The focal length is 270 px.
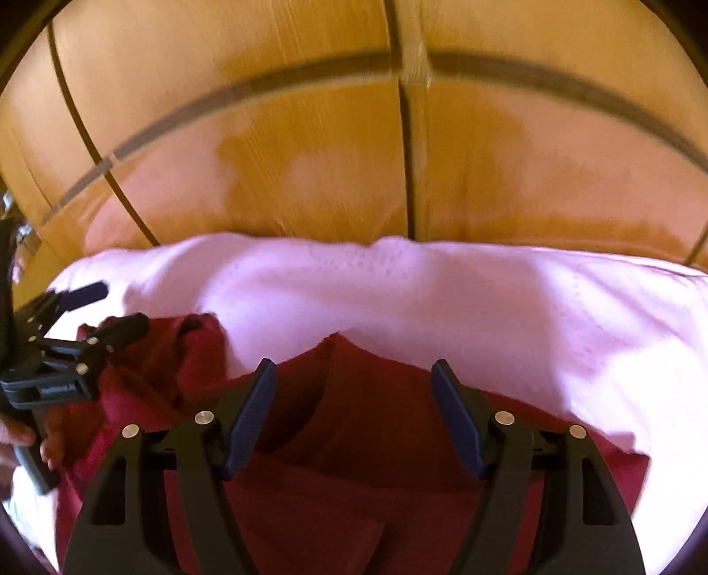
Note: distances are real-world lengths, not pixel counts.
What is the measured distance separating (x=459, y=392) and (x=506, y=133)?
0.178 m

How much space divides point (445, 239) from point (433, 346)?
13.5cm

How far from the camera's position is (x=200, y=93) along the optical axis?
155mm

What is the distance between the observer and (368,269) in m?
0.199

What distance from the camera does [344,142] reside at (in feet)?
0.619

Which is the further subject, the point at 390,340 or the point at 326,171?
the point at 326,171

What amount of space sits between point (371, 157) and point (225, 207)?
170mm

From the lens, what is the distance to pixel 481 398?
8.2 cm

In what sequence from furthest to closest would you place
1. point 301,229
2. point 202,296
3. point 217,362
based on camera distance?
point 301,229 → point 202,296 → point 217,362

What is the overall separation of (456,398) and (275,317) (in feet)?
0.448

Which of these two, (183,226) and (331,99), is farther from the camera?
(183,226)

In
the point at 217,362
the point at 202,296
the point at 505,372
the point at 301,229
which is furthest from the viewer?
the point at 301,229

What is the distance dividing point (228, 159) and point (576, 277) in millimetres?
317

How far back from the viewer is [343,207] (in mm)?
245

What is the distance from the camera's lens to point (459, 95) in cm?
13.7

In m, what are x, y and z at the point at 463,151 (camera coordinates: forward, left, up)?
(0.172, -0.082, 0.107)

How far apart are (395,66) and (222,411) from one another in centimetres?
20.7

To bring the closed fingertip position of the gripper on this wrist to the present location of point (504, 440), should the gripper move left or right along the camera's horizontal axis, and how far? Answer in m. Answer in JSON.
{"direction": "right", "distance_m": 0.042}

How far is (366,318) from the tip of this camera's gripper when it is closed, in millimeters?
47

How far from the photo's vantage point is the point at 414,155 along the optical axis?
18.8cm

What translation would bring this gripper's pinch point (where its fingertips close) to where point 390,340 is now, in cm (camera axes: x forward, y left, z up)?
(2.9, -2.1, 0.9)

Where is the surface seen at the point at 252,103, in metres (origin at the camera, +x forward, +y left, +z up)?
(0.165, 0.079, 0.150)

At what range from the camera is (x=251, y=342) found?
177 mm

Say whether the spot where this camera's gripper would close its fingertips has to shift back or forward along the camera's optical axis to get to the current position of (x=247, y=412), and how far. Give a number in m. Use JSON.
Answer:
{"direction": "back", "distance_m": 0.052}

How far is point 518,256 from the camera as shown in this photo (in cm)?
18.6

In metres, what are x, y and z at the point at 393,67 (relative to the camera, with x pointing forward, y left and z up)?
(0.132, -0.027, 0.150)

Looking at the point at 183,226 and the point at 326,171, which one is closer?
the point at 326,171
